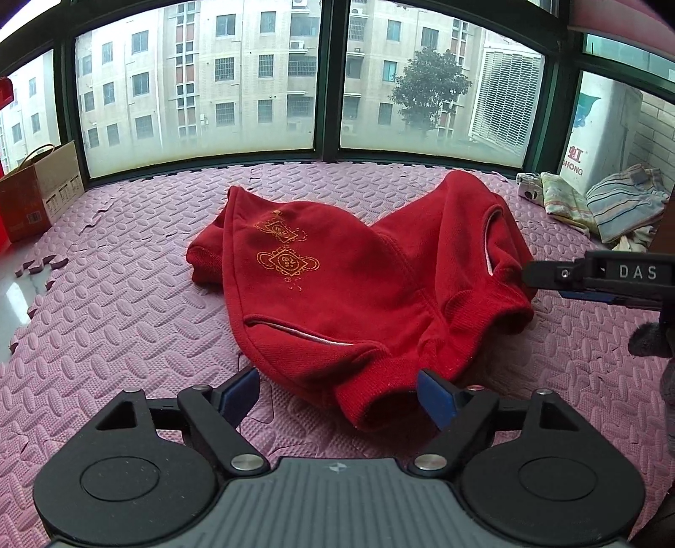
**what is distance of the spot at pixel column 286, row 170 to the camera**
about 22.0 inches

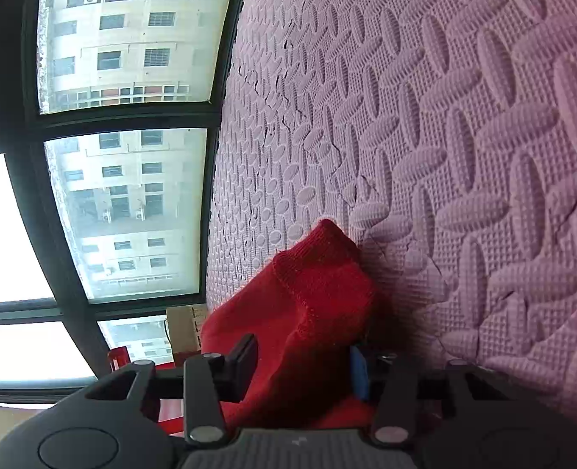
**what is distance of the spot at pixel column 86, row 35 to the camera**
about 16.2 inches

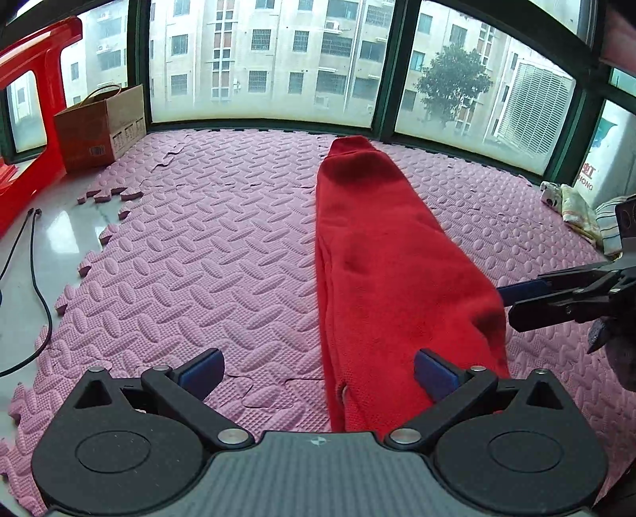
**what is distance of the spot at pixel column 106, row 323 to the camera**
about 8.0 inches

